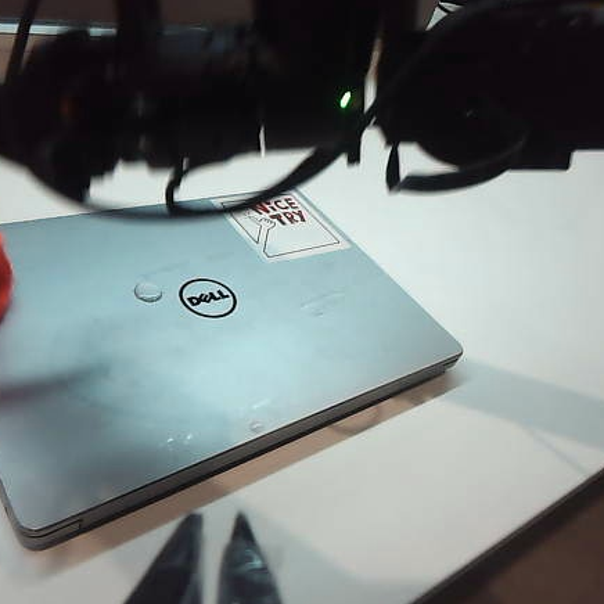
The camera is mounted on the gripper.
Claim one says the dark oval logo is the smaller object; claim two says the silver-grey laptop is the smaller object. Which is wrong, claim two or claim one? Answer: Claim two.
When grasped by the same hand, would the dark oval logo stick out less far from the fingers than the silver-grey laptop? Answer: Yes.
